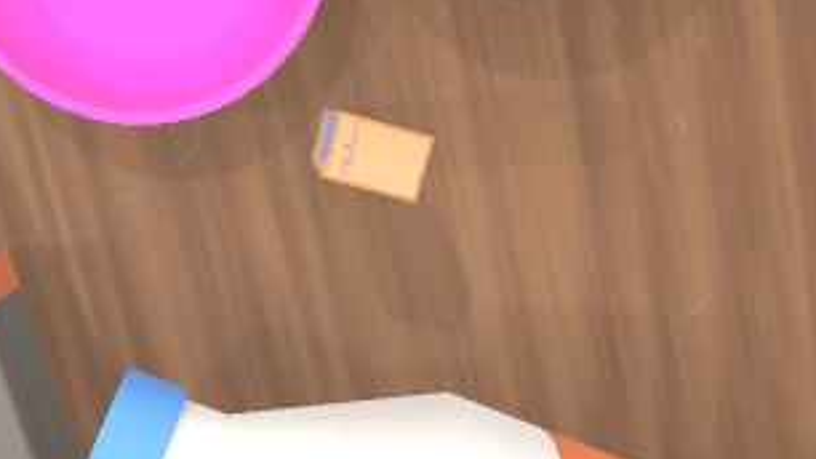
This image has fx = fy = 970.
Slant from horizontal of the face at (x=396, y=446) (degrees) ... 63
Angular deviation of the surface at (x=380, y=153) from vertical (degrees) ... 90
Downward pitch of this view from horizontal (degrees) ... 80
